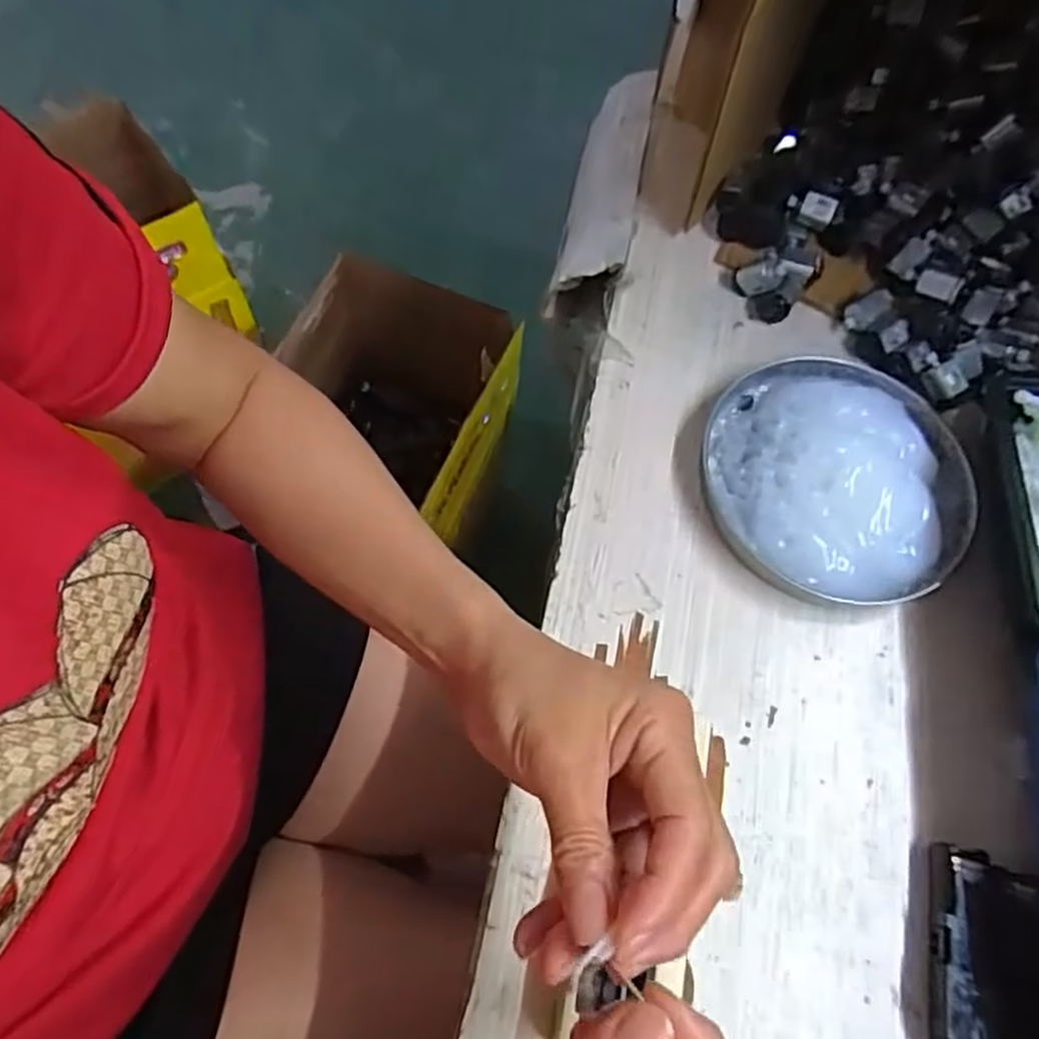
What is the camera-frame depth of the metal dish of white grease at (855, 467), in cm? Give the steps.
Opposite edges: (701, 484), (975, 484)
Real size across the view ≈ 14.7 cm
Apparent size = 975 - 701 = 274 px
Focal length ≈ 720 px
Distance from the camera = focal length * real size / apparent size = 720 * 14.7 / 274 = 38.6 cm
